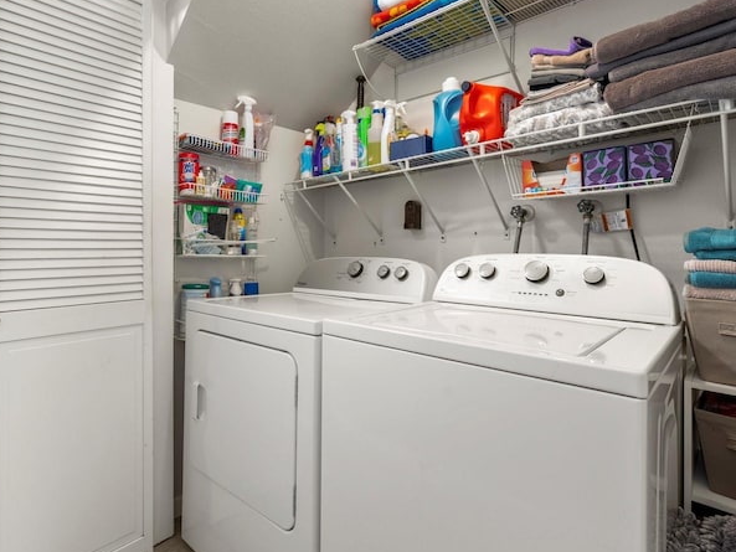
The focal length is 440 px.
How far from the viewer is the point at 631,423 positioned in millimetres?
793

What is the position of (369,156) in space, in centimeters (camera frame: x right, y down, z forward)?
(1, -57, 212)

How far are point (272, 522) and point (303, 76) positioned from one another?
6.59 feet

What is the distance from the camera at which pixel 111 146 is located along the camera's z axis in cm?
170

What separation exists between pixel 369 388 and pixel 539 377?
465 millimetres

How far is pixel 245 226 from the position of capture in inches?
90.1

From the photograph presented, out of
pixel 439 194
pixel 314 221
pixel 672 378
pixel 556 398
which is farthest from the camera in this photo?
pixel 314 221

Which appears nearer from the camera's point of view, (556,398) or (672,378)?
(556,398)

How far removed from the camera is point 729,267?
3.85ft

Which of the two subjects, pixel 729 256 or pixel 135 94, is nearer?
pixel 729 256

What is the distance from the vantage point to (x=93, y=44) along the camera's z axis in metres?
1.65

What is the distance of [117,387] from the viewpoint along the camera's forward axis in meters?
1.74

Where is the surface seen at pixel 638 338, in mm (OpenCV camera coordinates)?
(656, 151, 1087)

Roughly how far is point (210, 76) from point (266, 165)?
1.73ft

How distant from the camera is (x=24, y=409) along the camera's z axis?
1.50 m

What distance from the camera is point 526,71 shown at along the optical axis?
1.91m

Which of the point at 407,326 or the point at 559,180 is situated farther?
the point at 559,180

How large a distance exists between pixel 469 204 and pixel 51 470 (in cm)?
199

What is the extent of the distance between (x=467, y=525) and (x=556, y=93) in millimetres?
1359

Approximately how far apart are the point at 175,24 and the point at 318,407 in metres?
1.67

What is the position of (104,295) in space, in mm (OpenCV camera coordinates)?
(-1025, 78, 1702)

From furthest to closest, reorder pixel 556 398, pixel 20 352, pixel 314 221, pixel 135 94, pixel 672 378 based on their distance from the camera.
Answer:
pixel 314 221 → pixel 135 94 → pixel 20 352 → pixel 672 378 → pixel 556 398

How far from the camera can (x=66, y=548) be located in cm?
160
